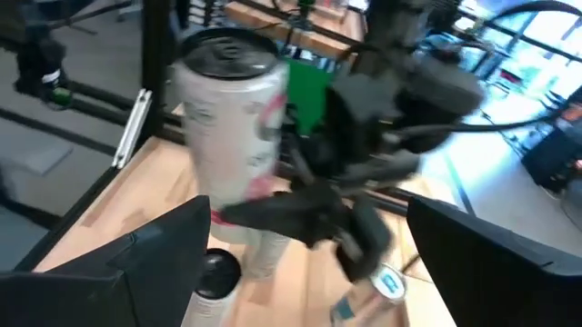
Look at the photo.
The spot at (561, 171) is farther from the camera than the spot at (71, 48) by 0.59 meters.
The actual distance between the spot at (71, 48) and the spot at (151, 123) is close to 2.22 meters.
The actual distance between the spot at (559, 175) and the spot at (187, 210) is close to 3.80 meters.
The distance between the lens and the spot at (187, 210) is 0.09 meters.
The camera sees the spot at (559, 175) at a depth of 2.82 meters.
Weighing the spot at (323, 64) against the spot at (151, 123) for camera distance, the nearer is the spot at (151, 123).
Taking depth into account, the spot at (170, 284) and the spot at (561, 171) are 3.78 meters apart.
